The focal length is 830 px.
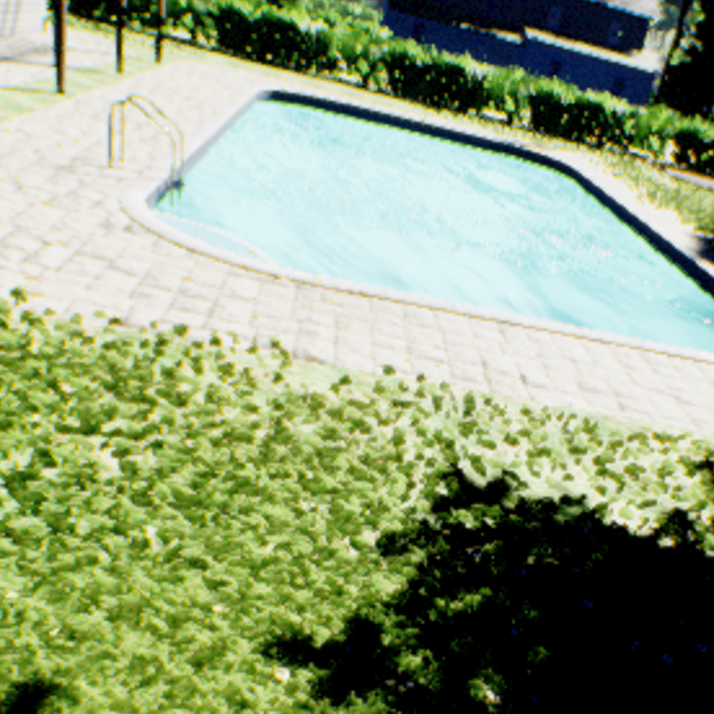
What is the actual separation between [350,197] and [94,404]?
79.9 ft

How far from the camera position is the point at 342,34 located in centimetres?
3546

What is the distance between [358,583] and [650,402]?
200 inches

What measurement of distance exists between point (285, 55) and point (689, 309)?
932 inches

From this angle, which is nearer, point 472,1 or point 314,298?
point 314,298

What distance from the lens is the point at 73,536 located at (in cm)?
481

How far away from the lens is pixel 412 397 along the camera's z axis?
299 inches

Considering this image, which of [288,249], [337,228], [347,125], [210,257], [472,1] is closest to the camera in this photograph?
[210,257]

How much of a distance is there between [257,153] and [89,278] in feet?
64.6

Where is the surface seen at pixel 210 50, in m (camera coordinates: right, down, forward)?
(-5.18, -11.15, 35.45)

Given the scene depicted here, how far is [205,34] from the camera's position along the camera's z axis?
35936mm

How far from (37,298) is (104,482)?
130 inches

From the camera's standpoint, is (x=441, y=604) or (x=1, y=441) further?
(x=1, y=441)

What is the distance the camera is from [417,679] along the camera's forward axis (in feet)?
13.2

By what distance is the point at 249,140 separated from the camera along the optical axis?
26403 millimetres

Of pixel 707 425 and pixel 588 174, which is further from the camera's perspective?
pixel 588 174

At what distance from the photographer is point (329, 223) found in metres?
26.0

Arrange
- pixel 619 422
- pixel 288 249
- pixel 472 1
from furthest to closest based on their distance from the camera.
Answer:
pixel 472 1 → pixel 288 249 → pixel 619 422

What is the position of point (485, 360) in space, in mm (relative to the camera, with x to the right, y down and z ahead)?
(1371, 51, 8855)

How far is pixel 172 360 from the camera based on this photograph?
24.3ft

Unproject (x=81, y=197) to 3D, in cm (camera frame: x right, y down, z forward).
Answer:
(-336, -187, 1166)

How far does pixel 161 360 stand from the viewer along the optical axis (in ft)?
24.2

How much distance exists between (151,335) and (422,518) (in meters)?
3.42
